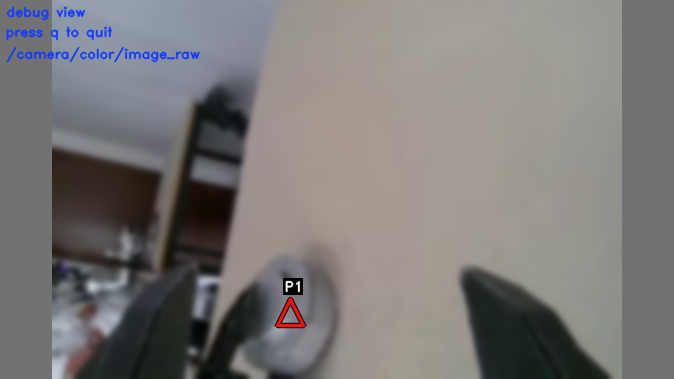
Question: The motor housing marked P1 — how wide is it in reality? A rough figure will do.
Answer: Around 65 mm across.

